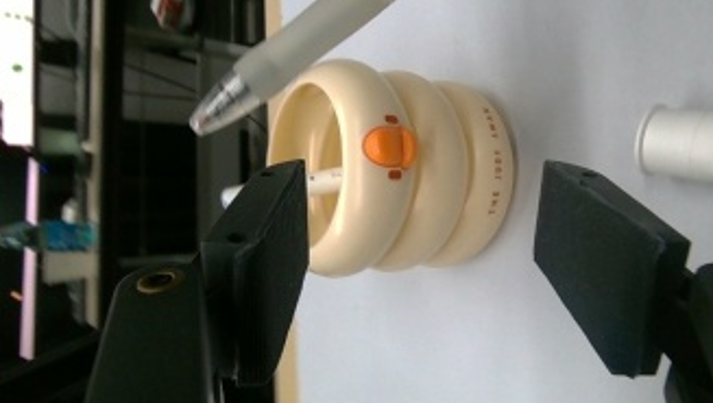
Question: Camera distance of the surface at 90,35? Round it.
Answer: I'd say 1.21 metres.

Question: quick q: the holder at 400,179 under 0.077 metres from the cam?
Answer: Nope.

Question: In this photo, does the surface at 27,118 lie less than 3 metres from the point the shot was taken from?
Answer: Yep.

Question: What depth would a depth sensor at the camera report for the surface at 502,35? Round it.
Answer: Around 0.25 metres.

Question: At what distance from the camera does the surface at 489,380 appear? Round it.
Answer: Close to 0.25 metres.

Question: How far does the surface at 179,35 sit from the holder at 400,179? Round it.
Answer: I get 1.79 metres.

